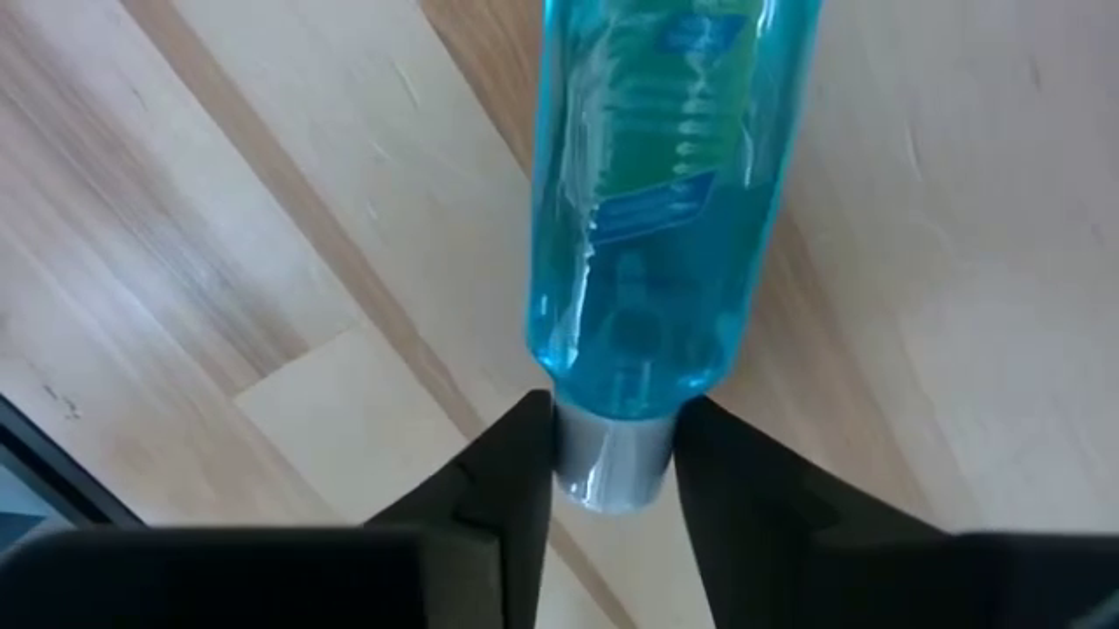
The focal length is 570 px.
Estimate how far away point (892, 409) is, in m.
0.106
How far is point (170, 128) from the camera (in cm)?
10.1
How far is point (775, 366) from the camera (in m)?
0.105
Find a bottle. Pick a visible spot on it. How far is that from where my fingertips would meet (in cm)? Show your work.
Where the fingertips would meet: pixel (615, 412), depth: about 10.9 cm
Bottle: pixel (670, 72), depth: about 6.8 cm
Ahead = object depth - fingertip depth = 6.8 - 10.9 = -4.1 cm
Right of the fingertips: about 0.3 cm
Down from the fingertips: about -4.8 cm
Distance = sqrt(ahead^2 + right^2 + down^2) = sqrt((-4.1)^2 + 0.3^2 + (-4.8)^2) = 6.3 cm
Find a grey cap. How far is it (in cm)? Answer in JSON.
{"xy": [616, 451], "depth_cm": 9.1}
